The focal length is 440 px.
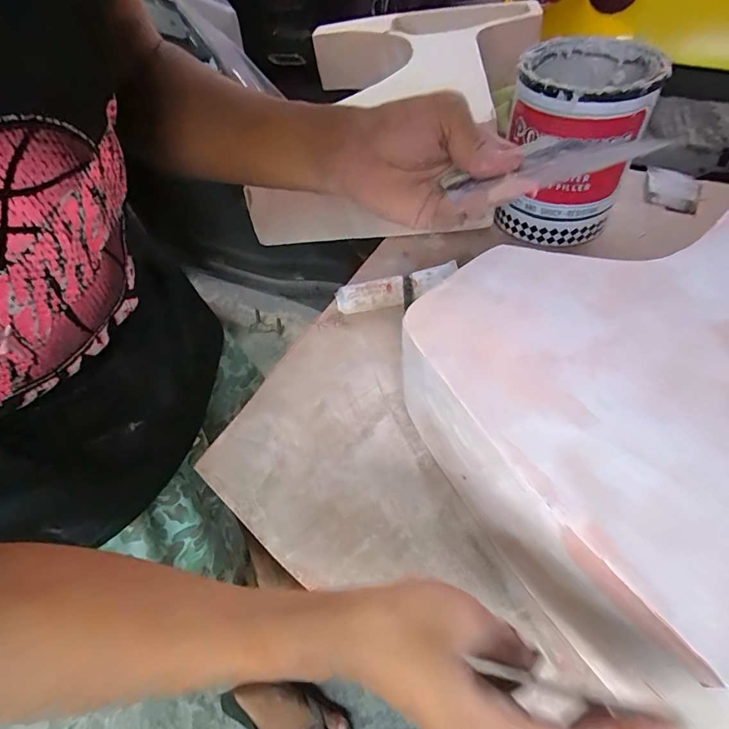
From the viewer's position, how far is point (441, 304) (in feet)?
1.268

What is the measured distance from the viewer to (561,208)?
58.2 cm

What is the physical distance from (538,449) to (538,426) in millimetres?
18

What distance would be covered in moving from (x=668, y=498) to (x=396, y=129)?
28.5 centimetres

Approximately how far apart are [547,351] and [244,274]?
1.200 meters

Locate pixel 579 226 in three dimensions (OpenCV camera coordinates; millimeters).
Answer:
(297, -191, 602)

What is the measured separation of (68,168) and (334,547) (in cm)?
33.6

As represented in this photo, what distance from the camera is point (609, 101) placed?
0.467 m

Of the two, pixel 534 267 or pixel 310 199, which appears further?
pixel 310 199

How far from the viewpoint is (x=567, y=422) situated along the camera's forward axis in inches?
11.88

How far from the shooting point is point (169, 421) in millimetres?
451

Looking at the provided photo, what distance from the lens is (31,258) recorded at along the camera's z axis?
0.781ft

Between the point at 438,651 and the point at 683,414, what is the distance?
0.229m

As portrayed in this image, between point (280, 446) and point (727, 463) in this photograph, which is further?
point (280, 446)

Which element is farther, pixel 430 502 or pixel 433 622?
pixel 430 502

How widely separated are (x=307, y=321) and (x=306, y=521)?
124.9 cm

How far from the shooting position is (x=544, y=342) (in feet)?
1.156

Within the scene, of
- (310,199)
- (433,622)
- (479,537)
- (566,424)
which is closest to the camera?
(433,622)

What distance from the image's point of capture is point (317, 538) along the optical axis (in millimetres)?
392

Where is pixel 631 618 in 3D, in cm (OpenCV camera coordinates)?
(14.9, 14.2, 24.4)

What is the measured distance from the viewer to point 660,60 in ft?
1.662

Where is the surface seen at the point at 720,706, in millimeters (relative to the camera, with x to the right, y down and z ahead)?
(176, 169, 216)

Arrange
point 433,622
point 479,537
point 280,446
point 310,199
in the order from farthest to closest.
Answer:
point 310,199, point 280,446, point 479,537, point 433,622
